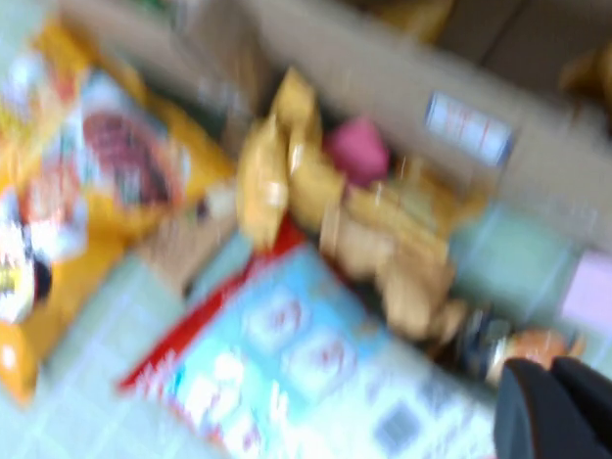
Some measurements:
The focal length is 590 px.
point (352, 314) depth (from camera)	0.349 m
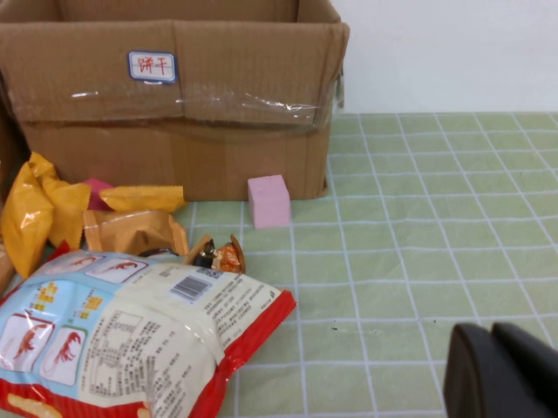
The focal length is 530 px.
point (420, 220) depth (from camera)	0.536 m
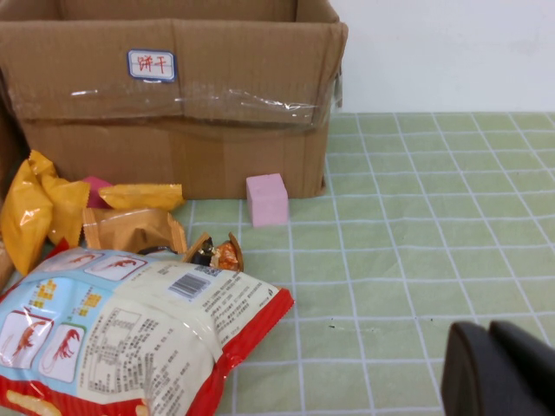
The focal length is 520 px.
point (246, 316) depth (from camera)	0.382 m
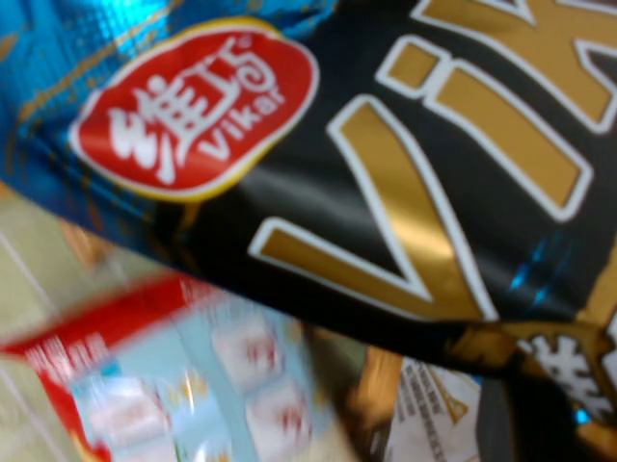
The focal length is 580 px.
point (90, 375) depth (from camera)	0.290 m
